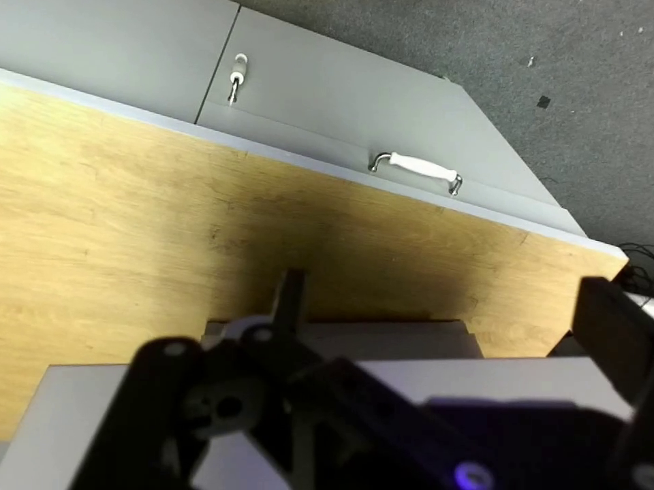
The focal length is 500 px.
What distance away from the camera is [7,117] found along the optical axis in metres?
0.478

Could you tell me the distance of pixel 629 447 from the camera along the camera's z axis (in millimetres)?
73

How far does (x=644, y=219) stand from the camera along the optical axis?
1.765m

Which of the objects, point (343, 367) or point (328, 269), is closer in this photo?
point (343, 367)

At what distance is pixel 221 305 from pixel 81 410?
441 mm

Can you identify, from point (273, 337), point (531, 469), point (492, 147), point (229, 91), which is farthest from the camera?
point (492, 147)

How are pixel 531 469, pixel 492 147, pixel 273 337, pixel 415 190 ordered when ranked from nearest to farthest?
pixel 531 469 → pixel 273 337 → pixel 415 190 → pixel 492 147

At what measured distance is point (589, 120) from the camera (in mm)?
1539

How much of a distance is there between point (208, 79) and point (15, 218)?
0.955ft

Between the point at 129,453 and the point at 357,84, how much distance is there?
35.25 inches

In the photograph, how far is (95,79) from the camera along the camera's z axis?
1.834ft

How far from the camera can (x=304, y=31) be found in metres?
1.058

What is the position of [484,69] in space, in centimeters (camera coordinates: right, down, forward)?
(44.8, -50.3, 141.8)

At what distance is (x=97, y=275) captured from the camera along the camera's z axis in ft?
1.973

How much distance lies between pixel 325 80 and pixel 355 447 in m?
0.842

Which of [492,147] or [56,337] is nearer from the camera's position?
[56,337]

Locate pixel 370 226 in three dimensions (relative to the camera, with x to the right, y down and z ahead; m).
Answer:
(0.052, -0.023, 0.601)

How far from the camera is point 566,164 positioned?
1617 millimetres

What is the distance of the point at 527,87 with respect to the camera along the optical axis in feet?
4.792

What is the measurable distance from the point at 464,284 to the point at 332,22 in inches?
36.21

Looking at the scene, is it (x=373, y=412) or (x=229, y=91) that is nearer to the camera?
(x=373, y=412)

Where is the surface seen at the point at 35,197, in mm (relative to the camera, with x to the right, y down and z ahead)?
(-306, -50, 531)

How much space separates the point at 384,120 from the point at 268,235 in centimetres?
33.3
